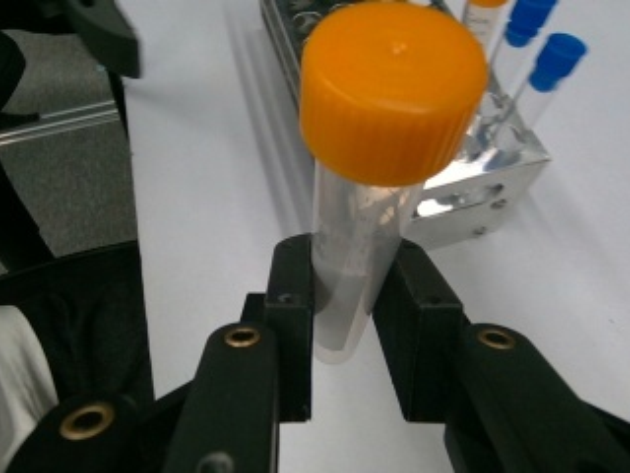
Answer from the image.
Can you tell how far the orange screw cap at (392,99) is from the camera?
4.2 cm
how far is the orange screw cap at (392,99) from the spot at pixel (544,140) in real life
31.0 cm
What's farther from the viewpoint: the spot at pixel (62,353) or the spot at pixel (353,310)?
the spot at pixel (62,353)
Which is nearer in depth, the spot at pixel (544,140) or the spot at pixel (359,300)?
the spot at pixel (359,300)
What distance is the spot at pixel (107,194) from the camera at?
110.9 cm
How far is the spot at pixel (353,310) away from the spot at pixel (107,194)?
116.8 cm
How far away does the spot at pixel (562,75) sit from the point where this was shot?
17.7 cm
